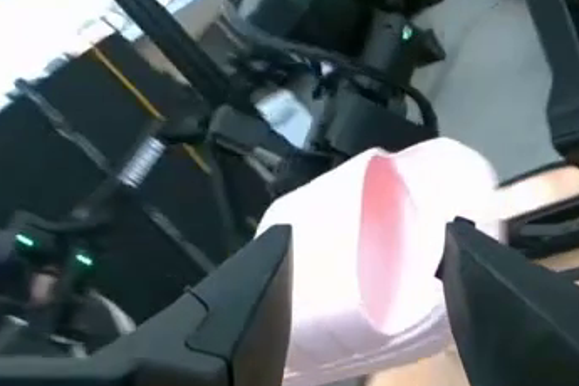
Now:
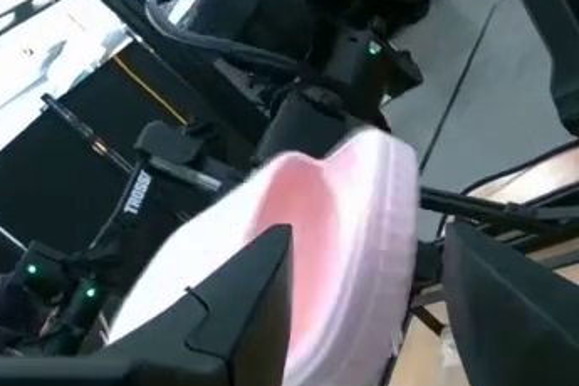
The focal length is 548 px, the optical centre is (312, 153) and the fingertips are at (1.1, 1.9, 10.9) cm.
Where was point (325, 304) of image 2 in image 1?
[399, 299]
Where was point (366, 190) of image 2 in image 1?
[443, 188]
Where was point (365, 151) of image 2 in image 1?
[437, 151]
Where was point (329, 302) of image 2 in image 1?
[406, 297]
